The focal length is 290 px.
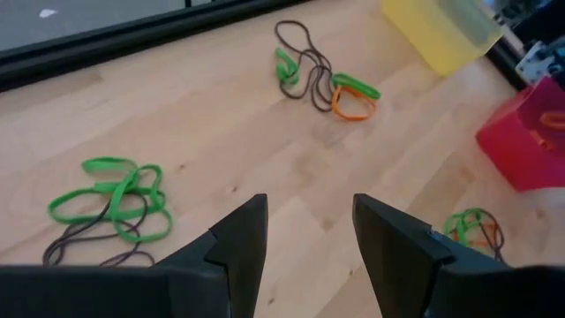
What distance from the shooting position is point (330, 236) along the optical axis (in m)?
0.285

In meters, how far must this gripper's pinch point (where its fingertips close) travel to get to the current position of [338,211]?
0.198

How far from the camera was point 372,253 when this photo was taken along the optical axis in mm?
90

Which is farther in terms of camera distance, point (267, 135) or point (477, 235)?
point (477, 235)

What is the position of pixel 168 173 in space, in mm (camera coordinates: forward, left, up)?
(249, 102, -10)

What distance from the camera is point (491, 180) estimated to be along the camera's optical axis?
0.418 m

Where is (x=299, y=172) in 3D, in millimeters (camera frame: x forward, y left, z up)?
(299, -15, -11)

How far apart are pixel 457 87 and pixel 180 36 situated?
0.441 metres

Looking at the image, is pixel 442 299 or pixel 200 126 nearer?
pixel 442 299

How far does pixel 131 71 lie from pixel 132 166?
0.318ft

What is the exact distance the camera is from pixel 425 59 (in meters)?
0.473

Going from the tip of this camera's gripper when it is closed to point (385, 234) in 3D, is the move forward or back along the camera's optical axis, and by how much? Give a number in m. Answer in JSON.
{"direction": "back", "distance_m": 0.029}

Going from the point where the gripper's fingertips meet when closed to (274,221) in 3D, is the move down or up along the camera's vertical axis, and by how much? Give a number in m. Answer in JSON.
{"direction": "down", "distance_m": 0.036}

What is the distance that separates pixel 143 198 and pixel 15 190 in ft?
0.278

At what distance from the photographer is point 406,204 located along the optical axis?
1.108 feet

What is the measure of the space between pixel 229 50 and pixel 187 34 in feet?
0.152

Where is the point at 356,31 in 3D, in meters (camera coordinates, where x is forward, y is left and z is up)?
(0.428, -0.107, 0.196)

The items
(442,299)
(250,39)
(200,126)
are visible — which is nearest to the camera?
(442,299)

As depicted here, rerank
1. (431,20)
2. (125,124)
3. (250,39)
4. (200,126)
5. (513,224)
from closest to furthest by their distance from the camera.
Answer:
(125,124) < (200,126) < (250,39) < (513,224) < (431,20)

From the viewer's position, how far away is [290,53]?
1.175 ft

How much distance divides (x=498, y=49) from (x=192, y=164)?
24.58 inches

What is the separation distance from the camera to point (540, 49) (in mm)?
607

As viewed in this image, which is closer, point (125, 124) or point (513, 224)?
point (125, 124)

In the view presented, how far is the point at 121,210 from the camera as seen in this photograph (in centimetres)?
22.3

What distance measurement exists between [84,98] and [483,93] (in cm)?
59.3

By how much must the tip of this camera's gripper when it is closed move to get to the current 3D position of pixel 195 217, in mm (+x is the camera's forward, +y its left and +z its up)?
(134, 86, -28)

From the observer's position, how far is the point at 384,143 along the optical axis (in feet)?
1.190
